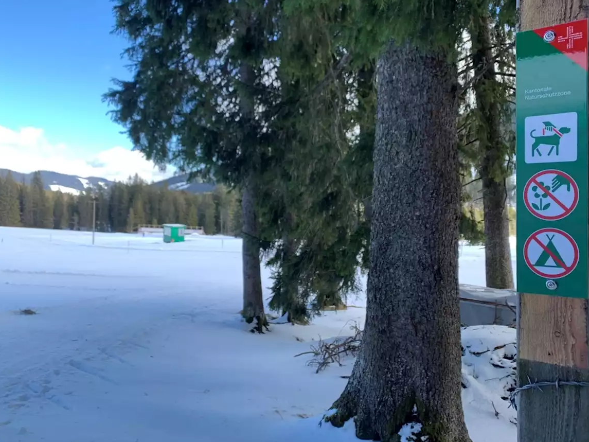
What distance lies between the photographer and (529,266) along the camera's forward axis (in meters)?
1.72

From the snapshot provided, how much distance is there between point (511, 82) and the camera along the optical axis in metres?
6.03

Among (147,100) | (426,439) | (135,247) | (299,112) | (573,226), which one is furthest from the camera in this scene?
(135,247)

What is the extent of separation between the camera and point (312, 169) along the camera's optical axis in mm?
7609

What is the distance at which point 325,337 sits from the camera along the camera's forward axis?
9.88 m

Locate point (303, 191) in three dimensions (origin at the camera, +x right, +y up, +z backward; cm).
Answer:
(14, 48, -763)

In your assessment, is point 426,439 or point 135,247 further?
point 135,247

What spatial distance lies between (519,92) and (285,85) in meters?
6.79

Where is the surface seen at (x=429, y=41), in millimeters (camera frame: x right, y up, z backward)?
(890, 1181, -3038)

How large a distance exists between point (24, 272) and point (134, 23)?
13.0 m

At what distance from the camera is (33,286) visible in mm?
13629

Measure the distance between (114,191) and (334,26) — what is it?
80169 millimetres

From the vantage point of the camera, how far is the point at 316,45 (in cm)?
718

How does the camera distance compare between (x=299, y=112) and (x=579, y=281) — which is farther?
(x=299, y=112)

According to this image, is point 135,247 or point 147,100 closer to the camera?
point 147,100

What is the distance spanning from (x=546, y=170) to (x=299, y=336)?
348 inches

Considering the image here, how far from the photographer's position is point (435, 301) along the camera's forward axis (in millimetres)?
3137

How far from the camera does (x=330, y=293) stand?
8101 millimetres

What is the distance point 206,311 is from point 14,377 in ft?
22.8

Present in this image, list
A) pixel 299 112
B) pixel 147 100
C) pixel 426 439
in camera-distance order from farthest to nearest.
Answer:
1. pixel 147 100
2. pixel 299 112
3. pixel 426 439

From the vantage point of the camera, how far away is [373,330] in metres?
3.30

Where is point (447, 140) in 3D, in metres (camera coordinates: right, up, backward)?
(1.06, 0.56, -3.21)

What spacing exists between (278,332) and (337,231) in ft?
12.8
